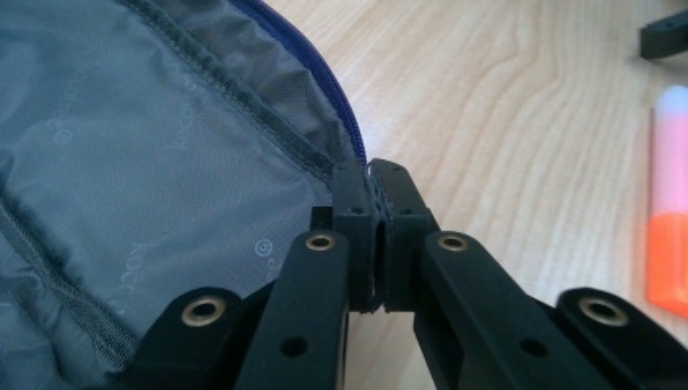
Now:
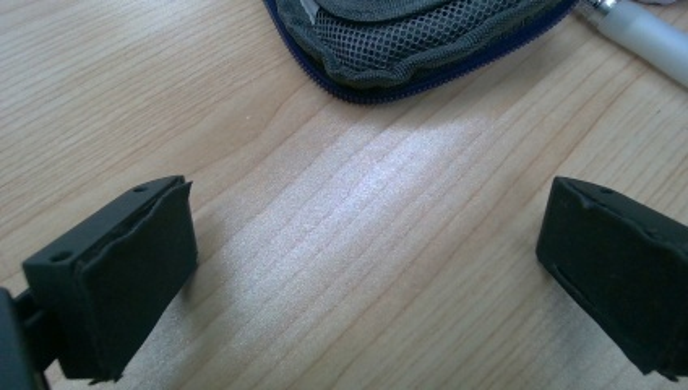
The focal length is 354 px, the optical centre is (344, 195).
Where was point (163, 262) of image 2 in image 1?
on the gripper
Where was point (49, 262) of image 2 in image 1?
on the gripper
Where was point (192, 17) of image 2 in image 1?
out of view
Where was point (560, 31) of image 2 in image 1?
out of view
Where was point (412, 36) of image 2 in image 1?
out of view
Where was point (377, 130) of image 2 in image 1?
out of view
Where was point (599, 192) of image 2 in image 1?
on the gripper
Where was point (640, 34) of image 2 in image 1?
out of view
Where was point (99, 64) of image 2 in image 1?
out of view
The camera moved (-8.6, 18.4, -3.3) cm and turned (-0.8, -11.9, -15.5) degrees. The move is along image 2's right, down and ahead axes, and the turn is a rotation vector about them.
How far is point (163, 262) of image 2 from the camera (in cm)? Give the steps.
Same point in image 1: it moves with the camera, so can't triangulate
Depth ≈ 7.2 cm
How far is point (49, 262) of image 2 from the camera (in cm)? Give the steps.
Same point in image 1: it moves with the camera, so can't triangulate
Depth ≈ 5.2 cm
